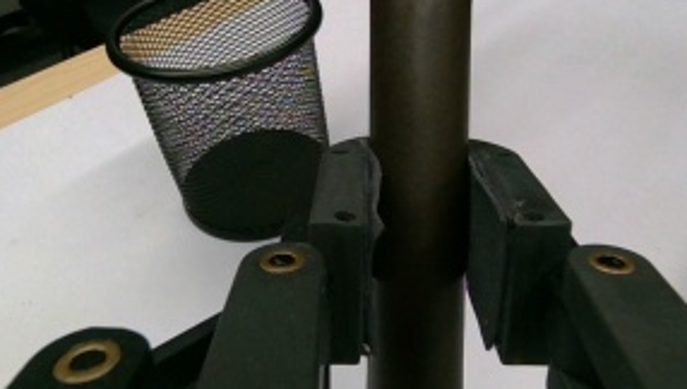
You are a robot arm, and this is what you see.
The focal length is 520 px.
1. Distance of the point at (332,238) from the lens, in m?
0.078 metres
2. How far does the camera sit from the point at (282,190), in m?
0.246 metres
3. is the point at (392,241) further away than 0.2 metres from cam
Write 1 for yes and 0 for no.
0
4. Which one's further back, the point at (241,255) or the point at (544,231)?
The point at (241,255)
5. What's the camera's distance to the point at (664,73), in m?
0.328 metres
